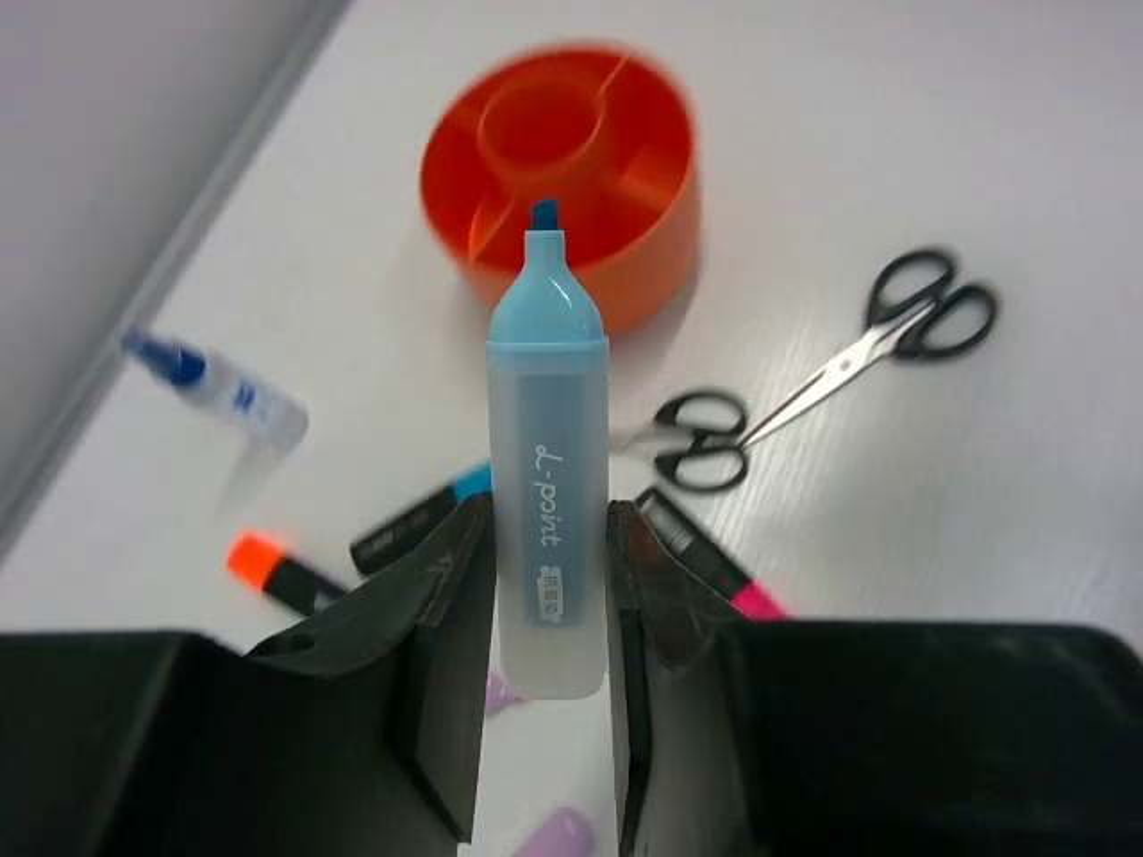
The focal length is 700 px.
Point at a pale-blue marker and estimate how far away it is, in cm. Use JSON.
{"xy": [545, 338], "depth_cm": 12.4}
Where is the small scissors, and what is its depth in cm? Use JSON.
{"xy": [899, 329], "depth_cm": 38.1}
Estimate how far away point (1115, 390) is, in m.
0.351
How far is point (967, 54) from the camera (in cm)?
43.3
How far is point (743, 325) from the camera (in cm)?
40.5
